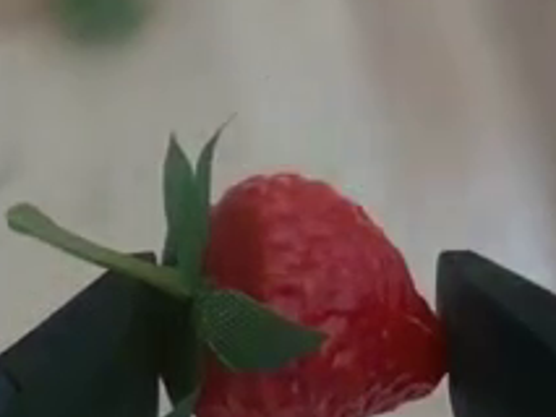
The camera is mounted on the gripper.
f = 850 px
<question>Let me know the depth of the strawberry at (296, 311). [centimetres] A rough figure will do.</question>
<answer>roughly 10 centimetres</answer>
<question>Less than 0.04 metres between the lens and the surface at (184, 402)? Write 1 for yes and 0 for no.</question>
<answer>0</answer>
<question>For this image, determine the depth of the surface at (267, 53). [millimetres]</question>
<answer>roughly 278 millimetres</answer>
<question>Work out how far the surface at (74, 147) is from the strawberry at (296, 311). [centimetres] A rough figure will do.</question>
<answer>roughly 19 centimetres</answer>
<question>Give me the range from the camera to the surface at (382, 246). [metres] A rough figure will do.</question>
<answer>roughly 0.11 metres</answer>
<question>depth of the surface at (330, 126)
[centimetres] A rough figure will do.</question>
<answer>roughly 27 centimetres</answer>
